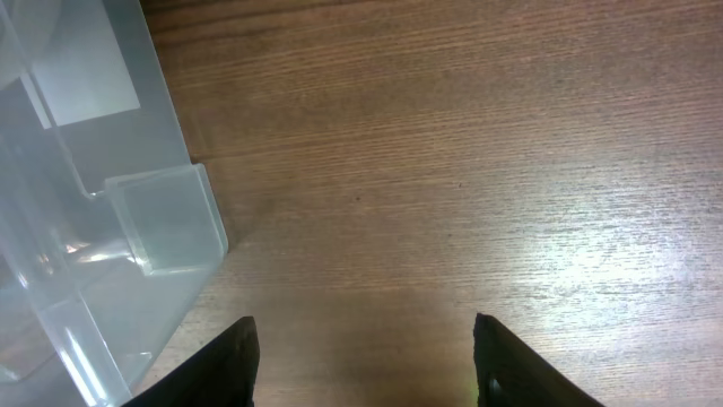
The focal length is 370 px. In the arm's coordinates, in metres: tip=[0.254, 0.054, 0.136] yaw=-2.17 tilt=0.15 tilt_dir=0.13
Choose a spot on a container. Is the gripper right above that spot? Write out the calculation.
Container: pixel (76, 164)
Where the gripper would land: (382, 184)
Gap right in the picture: about -0.206 m
Gap up in the picture: about 0.009 m
Picture right, in the arm's axes = (cos(yaw), sin(yaw)) = (cos(-2.17), sin(-2.17)) = (-0.564, -0.826)
Picture up, in the arm's axes = (-sin(yaw), cos(yaw)) = (0.826, -0.564)
Move = gap right * picture right + gap up * picture up = -0.206 * (-0.564, -0.826) + 0.009 * (0.826, -0.564) = (0.124, 0.165) m
Target = tip + move = (0.254, 0.054) + (0.124, 0.165) = (0.378, 0.219) m
Length of the move = sqrt(0.124^2 + 0.165^2) = 0.206 m
Lined up (within 0.02 m)? 0.206 >= 0.02, so no
